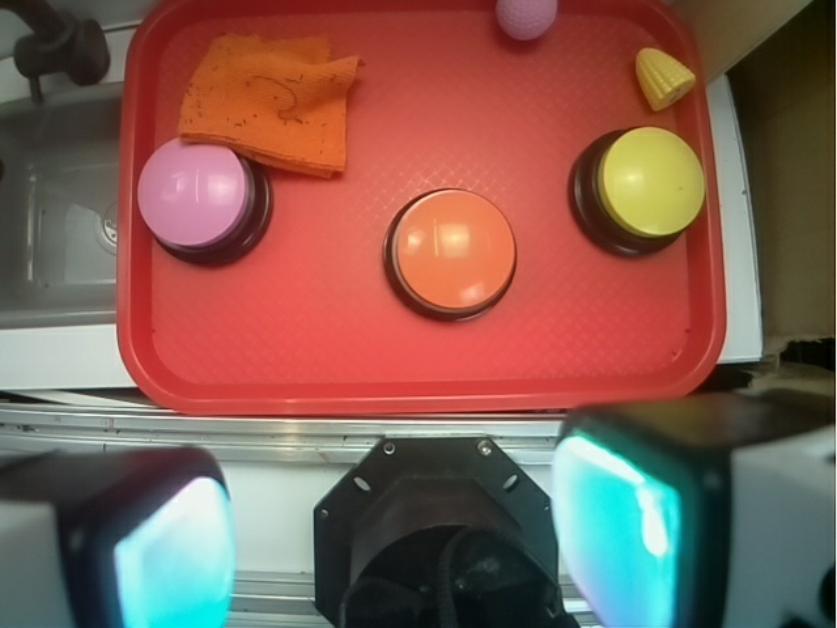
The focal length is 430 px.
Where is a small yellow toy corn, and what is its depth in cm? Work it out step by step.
Position in the image: (666, 77)
Edges: (640, 87), (679, 62)
Size in the image = sqrt((679 - 640)**2 + (87 - 62)**2) = 46 px
Real size ~ 2.9 cm
Distance = focal length * real size / size in the image = 430 * 2.9 / 46 = 27.1 cm
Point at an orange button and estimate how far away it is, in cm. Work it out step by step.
Position in the image: (450, 253)
Edges: (386, 255), (515, 255)
Size in the image = 515 - 386 = 129 px
Real size ~ 8.2 cm
Distance = focal length * real size / size in the image = 430 * 8.2 / 129 = 27.3 cm
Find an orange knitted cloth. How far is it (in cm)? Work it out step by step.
Position in the image: (272, 100)
Edges: (187, 88), (345, 110)
Size in the image = sqrt((345 - 187)**2 + (110 - 88)**2) = 160 px
Real size ~ 10.2 cm
Distance = focal length * real size / size in the image = 430 * 10.2 / 160 = 27.4 cm
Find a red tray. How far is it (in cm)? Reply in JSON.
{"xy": [392, 366], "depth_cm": 29.3}
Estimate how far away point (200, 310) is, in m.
0.30
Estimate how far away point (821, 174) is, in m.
0.25
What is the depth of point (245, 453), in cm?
28.6
